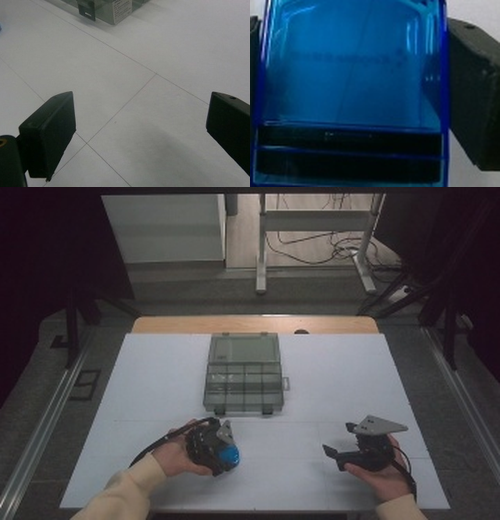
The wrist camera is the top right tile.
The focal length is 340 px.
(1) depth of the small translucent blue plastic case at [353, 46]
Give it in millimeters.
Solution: Approx. 86 mm
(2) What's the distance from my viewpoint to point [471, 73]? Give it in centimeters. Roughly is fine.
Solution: Approx. 9 cm
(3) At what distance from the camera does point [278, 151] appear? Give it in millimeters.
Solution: Approx. 80 mm
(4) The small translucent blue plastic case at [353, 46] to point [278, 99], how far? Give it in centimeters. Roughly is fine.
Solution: Approx. 2 cm
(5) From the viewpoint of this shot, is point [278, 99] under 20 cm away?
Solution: Yes
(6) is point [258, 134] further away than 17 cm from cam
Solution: No
